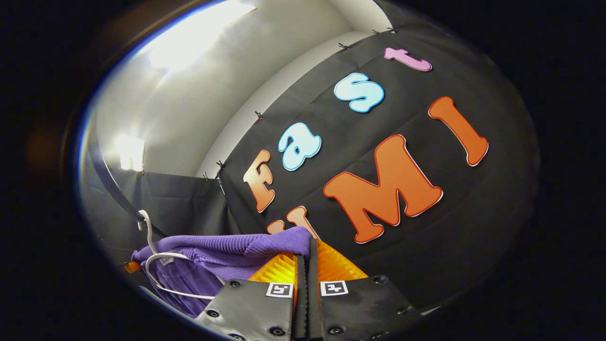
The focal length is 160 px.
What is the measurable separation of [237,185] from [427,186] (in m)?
1.109

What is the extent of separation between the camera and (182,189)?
0.809 m

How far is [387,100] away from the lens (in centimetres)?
48.5

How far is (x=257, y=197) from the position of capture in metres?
0.877

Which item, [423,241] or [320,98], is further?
[320,98]

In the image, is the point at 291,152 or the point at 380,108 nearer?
the point at 380,108

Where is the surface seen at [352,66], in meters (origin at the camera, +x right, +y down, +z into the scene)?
(0.254, -0.647, 0.576)

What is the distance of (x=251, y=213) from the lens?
90.7 cm

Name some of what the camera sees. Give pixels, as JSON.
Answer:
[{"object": "garment", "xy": [227, 251]}, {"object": "rail", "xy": [113, 189]}, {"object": "white hanger", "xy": [149, 266]}]

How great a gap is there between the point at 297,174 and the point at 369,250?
0.509 m

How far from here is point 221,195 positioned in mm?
1068

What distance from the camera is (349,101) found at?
59.2cm

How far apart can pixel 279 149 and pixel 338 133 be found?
35.2cm

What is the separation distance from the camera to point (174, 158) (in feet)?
6.003

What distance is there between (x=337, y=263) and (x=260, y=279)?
0.056m

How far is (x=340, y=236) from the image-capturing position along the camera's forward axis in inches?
22.46

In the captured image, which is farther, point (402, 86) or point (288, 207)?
point (288, 207)

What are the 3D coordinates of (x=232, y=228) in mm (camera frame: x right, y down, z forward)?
(-509, 431, 918)
